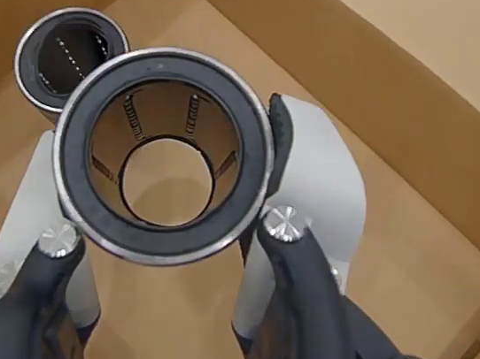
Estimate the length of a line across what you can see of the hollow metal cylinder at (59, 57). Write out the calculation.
Actual size ≈ 5.0 cm
Endpoints: (23, 93), (105, 14)
Size in the image = √((105 − 23)² + (93 − 14)²) = 114 px
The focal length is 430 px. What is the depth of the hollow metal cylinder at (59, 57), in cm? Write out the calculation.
Depth = focal length × actual size ÷ size in the image = 430 × 5.0 ÷ 114 = 18.9 cm
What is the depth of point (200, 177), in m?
0.24
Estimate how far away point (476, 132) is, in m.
0.18
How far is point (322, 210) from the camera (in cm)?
9.5
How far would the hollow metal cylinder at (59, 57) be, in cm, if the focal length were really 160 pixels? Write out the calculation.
Depth = focal length × actual size ÷ size in the image = 160 × 5.0 ÷ 114 = 7.0 cm
